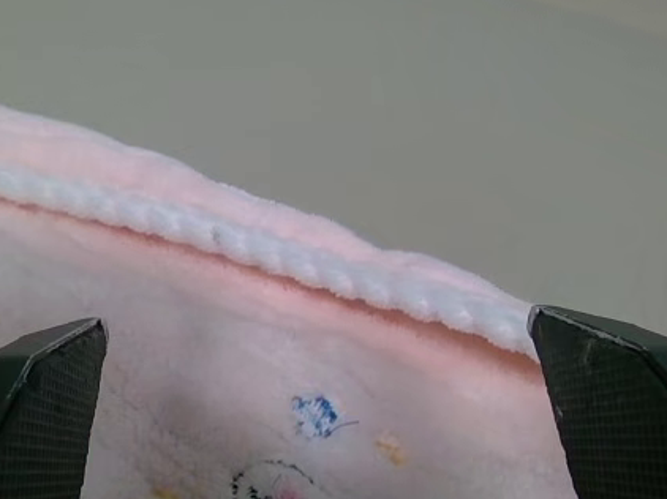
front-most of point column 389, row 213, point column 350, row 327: point column 350, row 327
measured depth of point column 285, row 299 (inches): 6
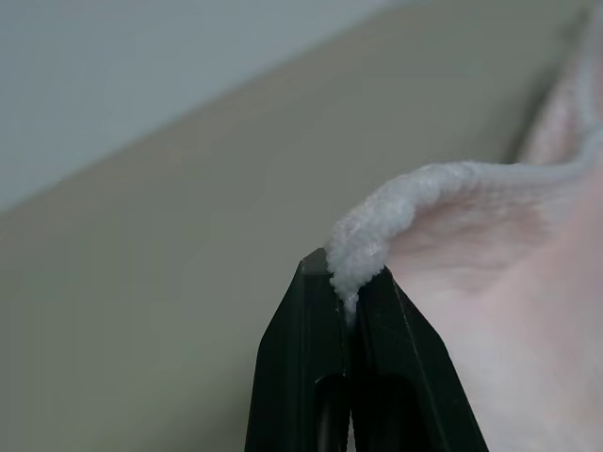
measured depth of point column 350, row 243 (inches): 3
